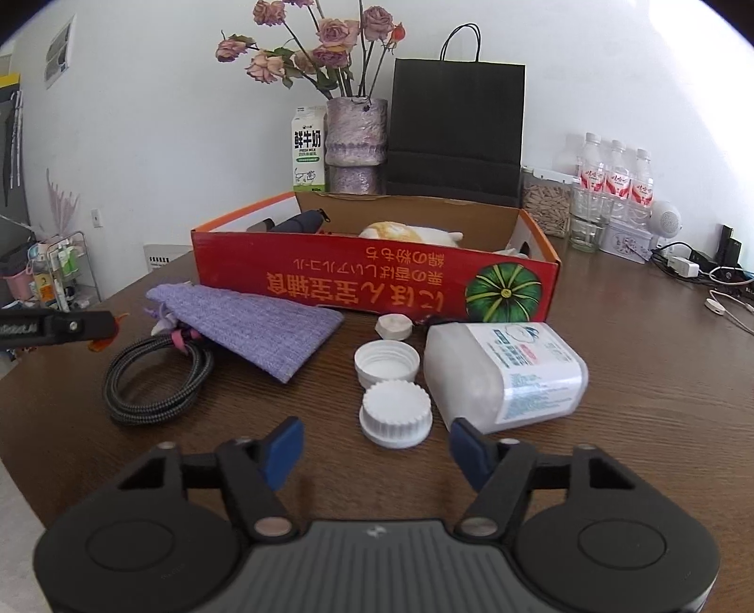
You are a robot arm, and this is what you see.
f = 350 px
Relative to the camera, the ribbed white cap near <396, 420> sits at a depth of 17.7 centimeters.
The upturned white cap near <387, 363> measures 4.2 centimeters across.
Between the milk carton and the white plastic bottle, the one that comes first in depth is the white plastic bottle.
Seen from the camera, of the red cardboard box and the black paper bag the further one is the black paper bag.
